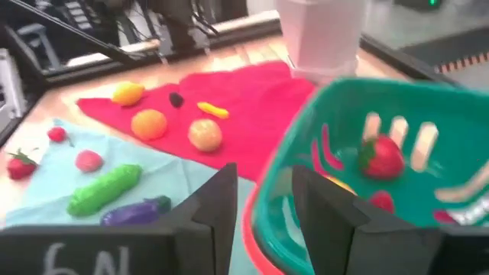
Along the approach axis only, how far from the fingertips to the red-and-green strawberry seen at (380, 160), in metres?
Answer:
0.137 metres
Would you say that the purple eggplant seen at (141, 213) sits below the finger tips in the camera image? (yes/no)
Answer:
yes
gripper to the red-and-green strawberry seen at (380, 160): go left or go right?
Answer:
right
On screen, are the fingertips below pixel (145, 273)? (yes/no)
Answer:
no
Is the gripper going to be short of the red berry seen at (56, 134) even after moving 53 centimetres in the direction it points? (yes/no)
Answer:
no
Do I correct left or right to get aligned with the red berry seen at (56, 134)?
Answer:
left
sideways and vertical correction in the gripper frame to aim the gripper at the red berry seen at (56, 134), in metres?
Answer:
0.326 metres left, 0.085 metres down
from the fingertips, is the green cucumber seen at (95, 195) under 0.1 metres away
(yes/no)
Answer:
no
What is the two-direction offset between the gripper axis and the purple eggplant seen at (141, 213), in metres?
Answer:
0.119 metres left, 0.112 metres down
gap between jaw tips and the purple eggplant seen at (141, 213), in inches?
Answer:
8.0 inches
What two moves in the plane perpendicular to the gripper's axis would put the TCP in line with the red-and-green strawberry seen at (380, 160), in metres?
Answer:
0.132 metres right, 0.058 metres down
